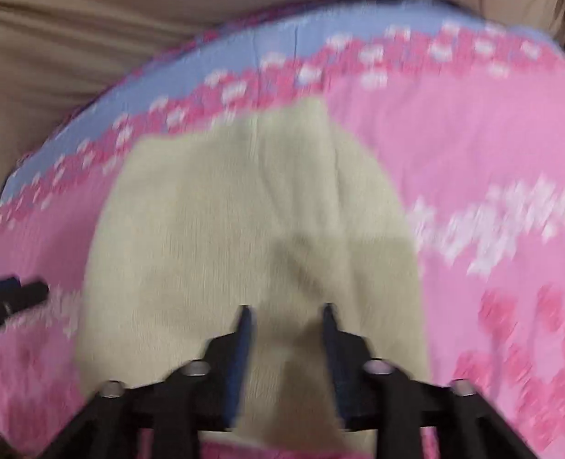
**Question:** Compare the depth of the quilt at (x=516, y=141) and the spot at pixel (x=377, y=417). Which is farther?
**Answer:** the quilt at (x=516, y=141)

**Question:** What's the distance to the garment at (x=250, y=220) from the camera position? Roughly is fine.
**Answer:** 7 inches

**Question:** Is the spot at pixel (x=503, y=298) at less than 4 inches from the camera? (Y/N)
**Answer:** N

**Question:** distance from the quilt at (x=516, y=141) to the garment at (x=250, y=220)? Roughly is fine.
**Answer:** 11 inches

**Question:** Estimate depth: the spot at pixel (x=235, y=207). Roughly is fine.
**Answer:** 7 inches

